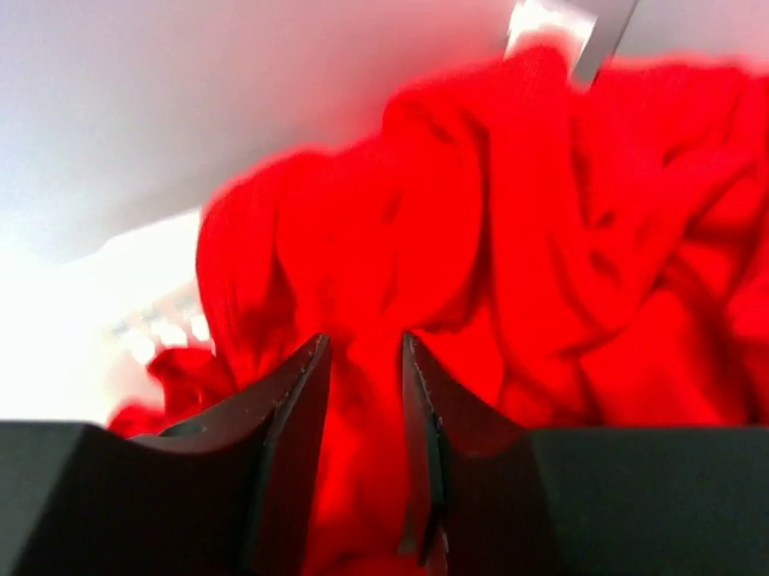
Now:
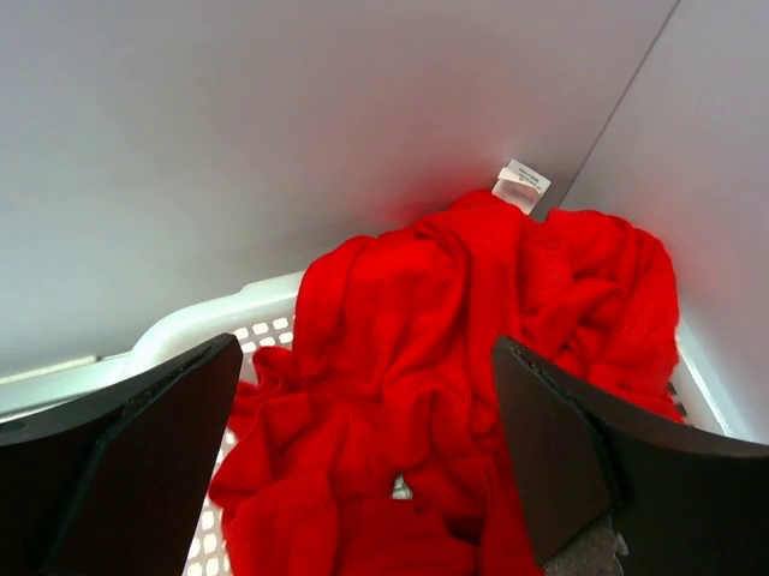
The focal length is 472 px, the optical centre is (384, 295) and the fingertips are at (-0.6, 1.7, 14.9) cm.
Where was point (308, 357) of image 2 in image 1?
[241, 352]
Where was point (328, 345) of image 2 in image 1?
[270, 328]
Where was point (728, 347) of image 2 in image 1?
out of view
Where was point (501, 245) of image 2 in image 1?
[538, 107]
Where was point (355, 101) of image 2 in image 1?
out of view
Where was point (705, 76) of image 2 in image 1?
out of view
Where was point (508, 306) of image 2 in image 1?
[563, 215]
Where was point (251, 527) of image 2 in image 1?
out of view
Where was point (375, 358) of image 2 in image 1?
[350, 335]
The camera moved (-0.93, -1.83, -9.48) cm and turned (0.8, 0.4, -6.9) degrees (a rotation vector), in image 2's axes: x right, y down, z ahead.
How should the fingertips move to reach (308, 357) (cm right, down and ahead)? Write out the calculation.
In image 1: (241, 352)
Lens distortion: small
With the camera's turn undone = (241, 352) rotated by (-0.8, -0.4, 6.9) degrees = (231, 341)
Disparity in x = 231 - 308 = -77 px
Pixels from centre = 231 - 384 = -153 px
Depth = (focal length · move right - pixels from centre · move ahead) / disparity = (472 · (-0.93) - (-153) · (-9.48)) / (-77) = (-438.96 - 1450.44) / (-77) = -1889.4 / (-77) = 24.5 cm
Right of the camera = (x - centre x) · depth / focal length = (308 - 384) · 24.5 / 472 = -3.9 cm
Down from the camera = (y - centre y) · depth / focal length = (357 - 295) · 24.5 / 472 = 3.2 cm
Offset = (right, down, depth) - fingertips = (-3.9, 3.2, 24.5) - (-0.6, 1.7, 14.9) = (-3.3, 1.5, 9.6) cm
Would the fingertips close on that exact spot? no
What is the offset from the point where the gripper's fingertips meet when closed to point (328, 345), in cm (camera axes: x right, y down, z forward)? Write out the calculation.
In image 1: (270, 328)
Lens distortion: small
With the camera's turn undone = (270, 328) rotated by (-0.8, -0.4, 6.9) degrees = (263, 320)
Disparity in x = 263 - 328 = -65 px
Pixels from centre = 263 - 384 = -121 px
Depth = (focal length · move right - pixels from centre · move ahead) / disparity = (472 · (-0.93) - (-121) · (-9.48)) / (-65) = (-438.96 - 1147.08) / (-65) = -1586.04 / (-65) = 24.4 cm
Right of the camera = (x - centre x) · depth / focal length = (328 - 384) · 24.4 / 472 = -2.9 cm
Down from the camera = (y - centre y) · depth / focal length = (345 - 295) · 24.4 / 472 = 2.6 cm
Offset = (right, down, depth) - fingertips = (-2.9, 2.6, 24.4) - (-0.6, 1.7, 14.9) = (-2.3, 0.9, 9.5) cm
Would the fingertips close on that exact spot? no
